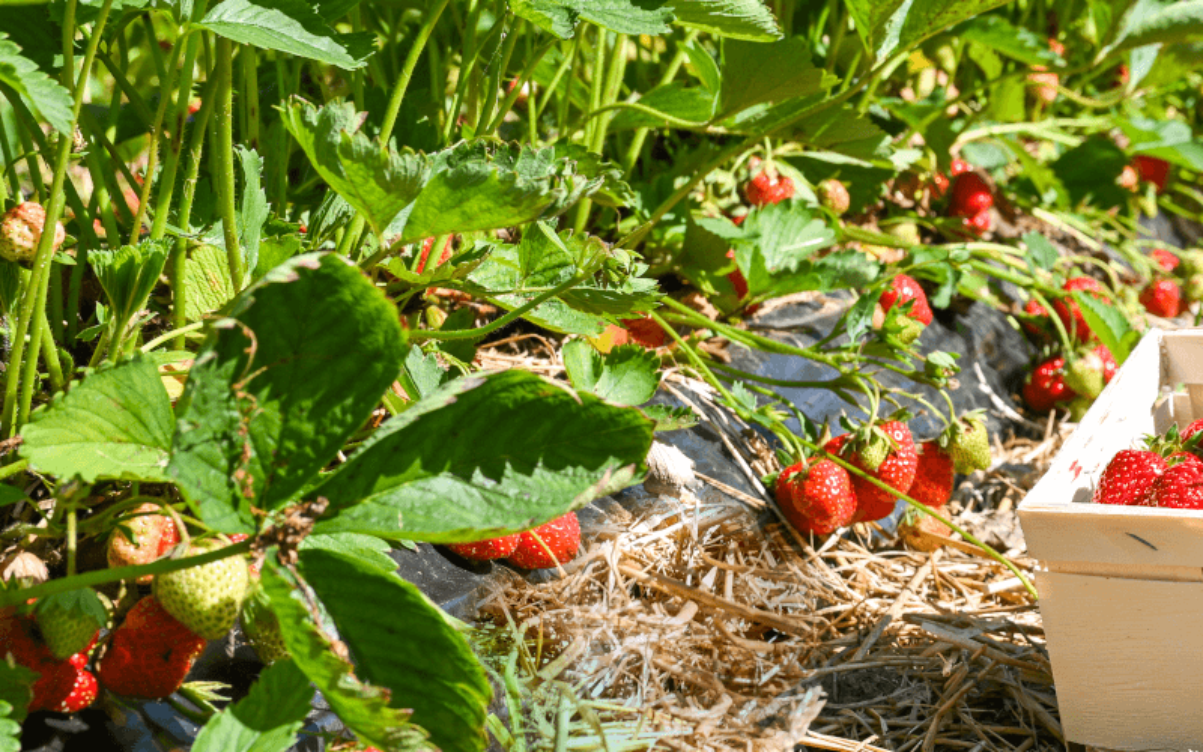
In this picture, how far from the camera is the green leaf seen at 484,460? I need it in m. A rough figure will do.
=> around 0.36 m
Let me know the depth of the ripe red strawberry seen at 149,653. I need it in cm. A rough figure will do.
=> around 41 cm
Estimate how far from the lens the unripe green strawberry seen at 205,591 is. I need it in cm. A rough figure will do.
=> around 38 cm
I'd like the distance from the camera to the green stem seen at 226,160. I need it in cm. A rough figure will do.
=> around 44 cm
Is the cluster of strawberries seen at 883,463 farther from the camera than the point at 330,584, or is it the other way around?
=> the cluster of strawberries seen at 883,463
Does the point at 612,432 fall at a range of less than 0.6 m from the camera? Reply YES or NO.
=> YES
